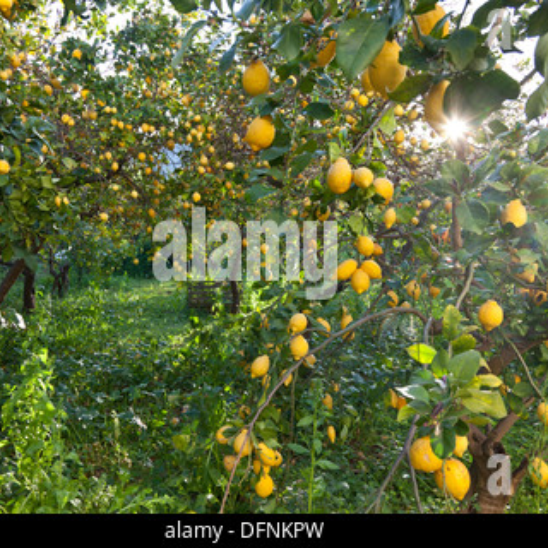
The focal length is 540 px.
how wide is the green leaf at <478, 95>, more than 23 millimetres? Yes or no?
yes
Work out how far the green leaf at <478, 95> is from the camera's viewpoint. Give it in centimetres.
65.0 centimetres
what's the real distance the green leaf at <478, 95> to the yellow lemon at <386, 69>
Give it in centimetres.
15.5 centimetres
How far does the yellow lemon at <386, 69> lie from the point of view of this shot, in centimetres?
75.8 centimetres
